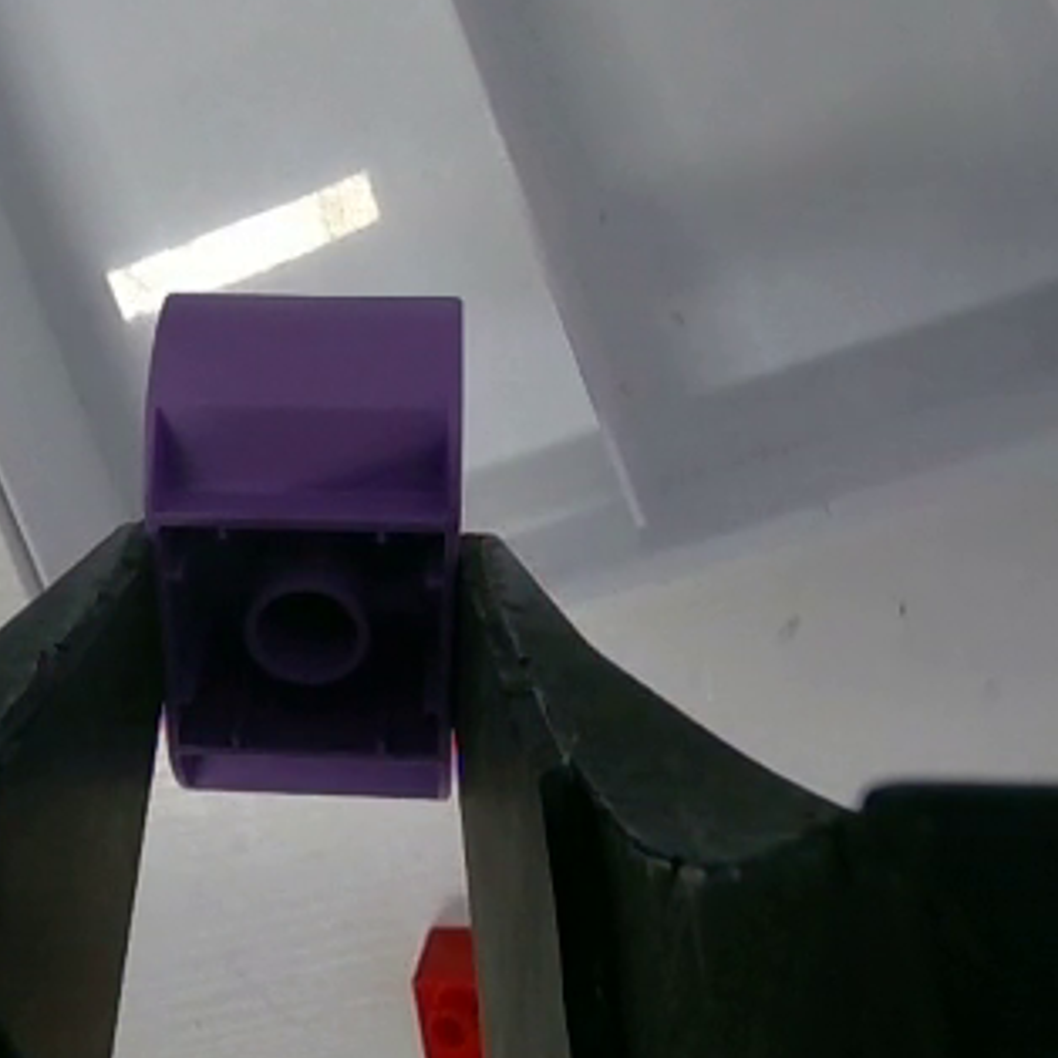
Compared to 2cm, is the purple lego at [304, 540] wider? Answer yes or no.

yes

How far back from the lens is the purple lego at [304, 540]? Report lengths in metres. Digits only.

0.135

